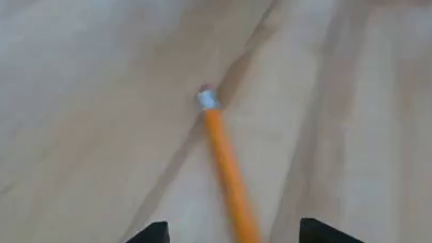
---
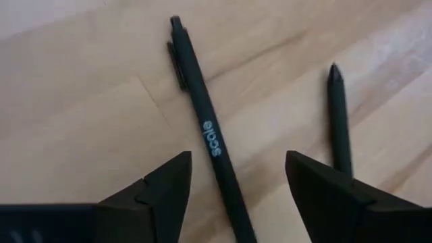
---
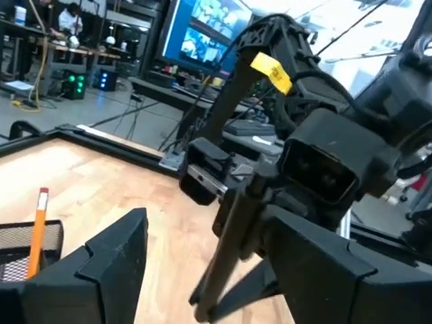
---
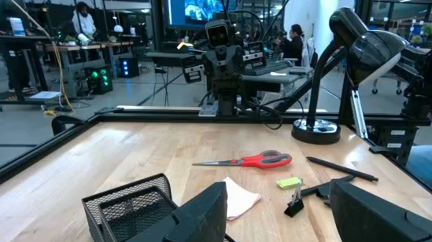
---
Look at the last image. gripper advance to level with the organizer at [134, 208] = 160 mm
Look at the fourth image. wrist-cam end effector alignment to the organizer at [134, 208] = left 152 mm and down 120 mm
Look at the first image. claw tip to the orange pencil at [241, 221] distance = 20 mm
